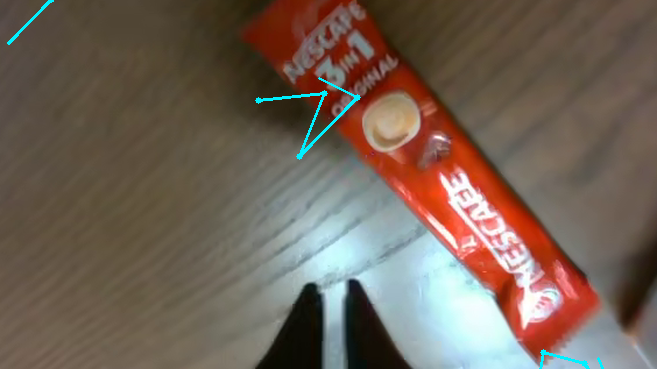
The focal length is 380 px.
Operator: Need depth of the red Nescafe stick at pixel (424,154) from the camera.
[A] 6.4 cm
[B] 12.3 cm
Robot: [B]
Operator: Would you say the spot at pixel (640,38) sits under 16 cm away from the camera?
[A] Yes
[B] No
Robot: [A]
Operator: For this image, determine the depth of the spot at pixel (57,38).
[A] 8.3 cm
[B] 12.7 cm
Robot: [B]
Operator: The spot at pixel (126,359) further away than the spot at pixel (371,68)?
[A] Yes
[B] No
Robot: [A]
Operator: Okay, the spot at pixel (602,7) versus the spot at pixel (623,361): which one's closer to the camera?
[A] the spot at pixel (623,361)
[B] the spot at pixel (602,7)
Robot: [B]
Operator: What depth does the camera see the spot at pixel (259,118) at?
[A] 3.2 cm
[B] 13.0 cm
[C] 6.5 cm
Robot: [B]
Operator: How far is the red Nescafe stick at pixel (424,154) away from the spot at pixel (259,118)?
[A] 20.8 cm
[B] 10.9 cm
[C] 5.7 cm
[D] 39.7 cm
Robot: [C]
